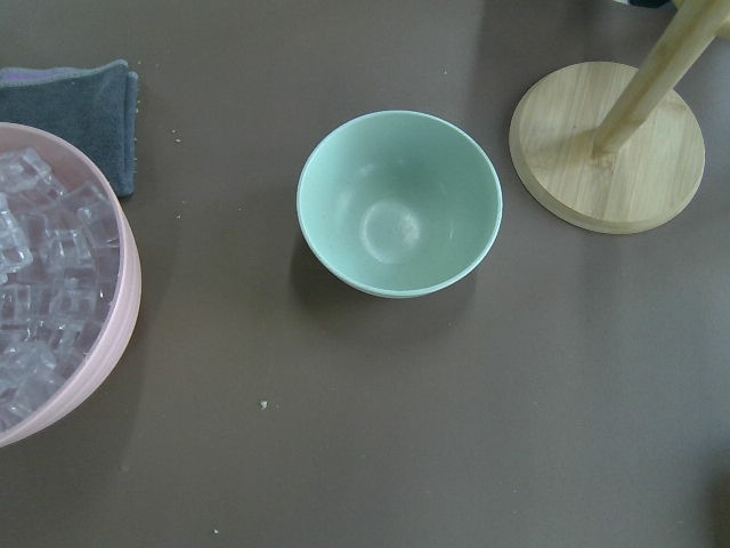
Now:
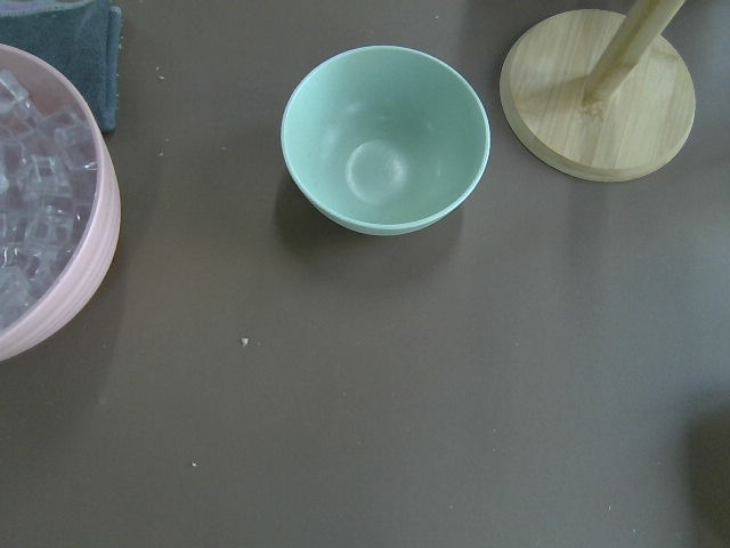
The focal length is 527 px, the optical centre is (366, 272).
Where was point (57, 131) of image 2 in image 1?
[80, 210]
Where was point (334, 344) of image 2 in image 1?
[353, 405]
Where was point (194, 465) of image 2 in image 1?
[216, 532]
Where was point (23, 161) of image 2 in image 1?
[46, 233]
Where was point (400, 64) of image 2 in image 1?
[412, 127]
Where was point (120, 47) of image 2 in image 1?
[137, 111]
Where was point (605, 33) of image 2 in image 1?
[612, 86]
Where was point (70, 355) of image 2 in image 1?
[92, 421]
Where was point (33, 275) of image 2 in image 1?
[57, 347]
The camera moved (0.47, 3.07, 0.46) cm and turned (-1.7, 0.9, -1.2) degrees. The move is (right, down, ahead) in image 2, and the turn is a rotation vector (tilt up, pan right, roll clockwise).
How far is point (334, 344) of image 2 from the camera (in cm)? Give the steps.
Match in image 1: (353, 405)
Lens distortion: small
Without the rotation = (353, 405) rotated by (1.7, -0.9, 1.2) degrees = (342, 388)
Shift in y = 388 − 344 = 44 px
Pixels from centre = 388 − 272 = 116 px
Depth = (focal length × move down − pixels from centre × move ahead) / shift = (527 × 3.07 − 116 × 0.46) / 44 = (1617.89 − 53.36) / 44 = 1564.53 / 44 = 35.6 cm
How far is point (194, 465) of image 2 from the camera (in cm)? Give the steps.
Match in image 1: (216, 532)
Lens distortion: small
Without the rotation = (216, 532) rotated by (1.7, -0.9, 1.2) degrees = (204, 511)
Shift in y = 511 − 465 = 46 px
Pixels from centre = 511 − 272 = 239 px
Depth = (focal length × move down − pixels from centre × move ahead) / shift = (527 × 3.07 − 239 × 0.46) / 46 = (1617.89 − 109.94) / 46 = 1507.95 / 46 = 32.8 cm
